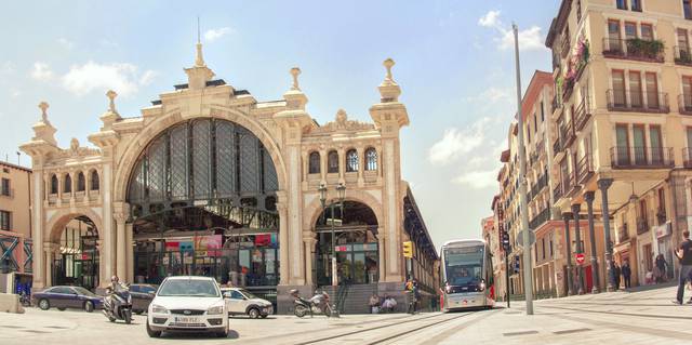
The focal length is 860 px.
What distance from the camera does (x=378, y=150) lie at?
48.0 m

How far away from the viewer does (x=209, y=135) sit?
169 ft

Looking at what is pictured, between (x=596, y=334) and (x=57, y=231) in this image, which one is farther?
(x=57, y=231)

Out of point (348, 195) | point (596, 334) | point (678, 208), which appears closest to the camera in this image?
point (596, 334)

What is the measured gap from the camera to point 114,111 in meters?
54.0

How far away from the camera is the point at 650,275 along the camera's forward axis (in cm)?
4025

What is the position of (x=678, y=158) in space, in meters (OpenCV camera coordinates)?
(15.63, -0.66, 40.62)

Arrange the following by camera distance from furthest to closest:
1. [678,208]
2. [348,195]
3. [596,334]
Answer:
[348,195] → [678,208] → [596,334]

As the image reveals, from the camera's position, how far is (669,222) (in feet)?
130

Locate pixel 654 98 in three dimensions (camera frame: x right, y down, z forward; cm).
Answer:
(1476, -352, 4134)

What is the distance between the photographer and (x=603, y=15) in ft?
136

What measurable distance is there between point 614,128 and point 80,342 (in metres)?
28.9

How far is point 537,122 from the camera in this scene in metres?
63.6

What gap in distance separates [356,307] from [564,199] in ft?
45.1

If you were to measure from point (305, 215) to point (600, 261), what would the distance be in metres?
20.0

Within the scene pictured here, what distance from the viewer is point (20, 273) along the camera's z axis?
61531 millimetres

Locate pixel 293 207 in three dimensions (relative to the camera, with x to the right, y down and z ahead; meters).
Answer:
(-2.97, 1.96, 48.91)

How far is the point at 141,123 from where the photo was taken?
52.5 metres

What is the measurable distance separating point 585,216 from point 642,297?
85.8 feet

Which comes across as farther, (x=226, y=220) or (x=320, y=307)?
(x=226, y=220)

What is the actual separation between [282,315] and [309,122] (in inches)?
440

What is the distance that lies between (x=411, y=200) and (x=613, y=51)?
17.0 m

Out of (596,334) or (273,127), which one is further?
(273,127)
